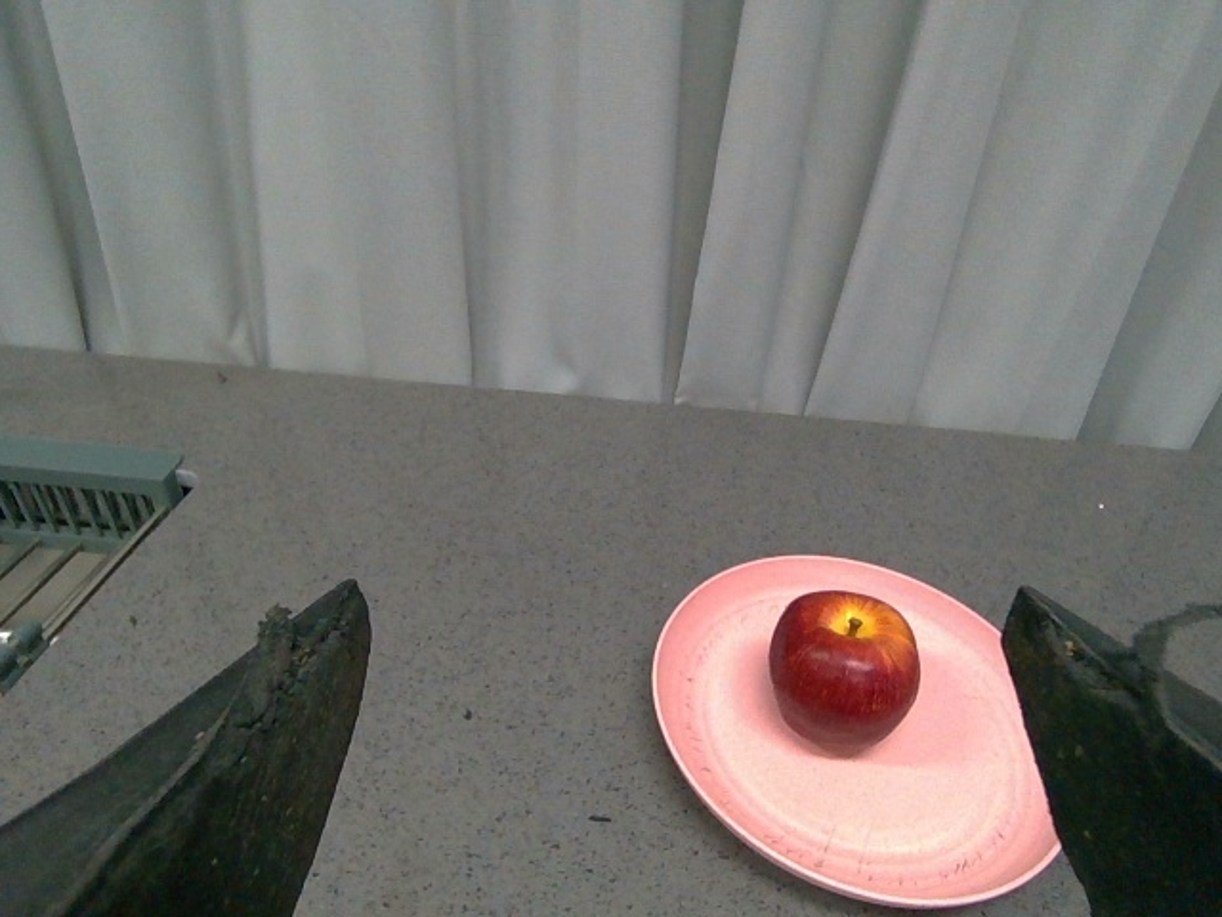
Question: Give your best guess for how wide the apple is. I need it in meters. Tell me briefly.
Answer: In reality, the apple is 0.074 m wide.

Question: From the camera, how far is the apple? I need it in meters. Tell me briefly.
Answer: The depth of the apple is 0.383 m.

Question: In the actual world, the plate seen at (936,820) is how far from the apple seen at (842,650)? I need it in meters. Tell me briefly.
Answer: Going straight from the plate seen at (936,820) to the apple seen at (842,650) covers 0.097 m.

